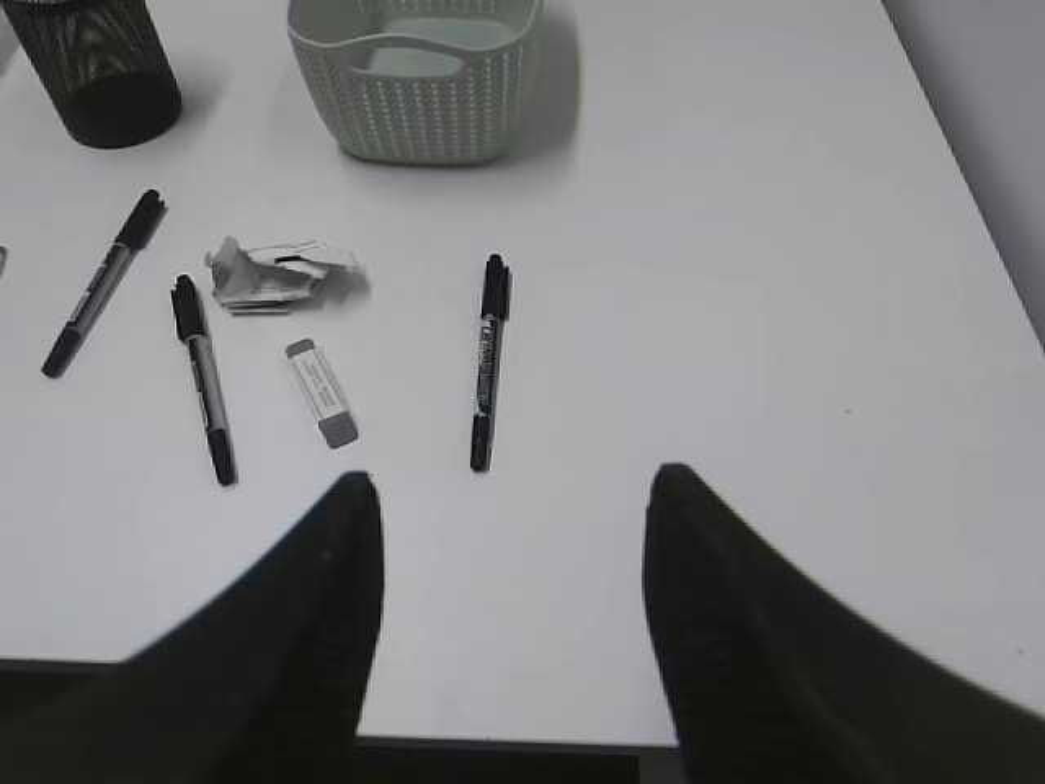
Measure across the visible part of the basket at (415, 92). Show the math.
True size ~ 13.2 cm
Opposite edges: (306, 83), (529, 83)
Size in pixels = 529 - 306 = 223 px
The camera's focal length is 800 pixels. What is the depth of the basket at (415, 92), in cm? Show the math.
Depth = focal length * true size / size in pixels = 800 * 13.2 / 223 = 47.4 cm
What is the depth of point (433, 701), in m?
0.317
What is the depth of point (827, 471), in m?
0.380
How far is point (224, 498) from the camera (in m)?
0.372
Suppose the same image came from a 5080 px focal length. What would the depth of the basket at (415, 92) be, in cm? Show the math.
Depth = focal length * true size / size in pixels = 5080 * 13.2 / 223 = 300.7 cm
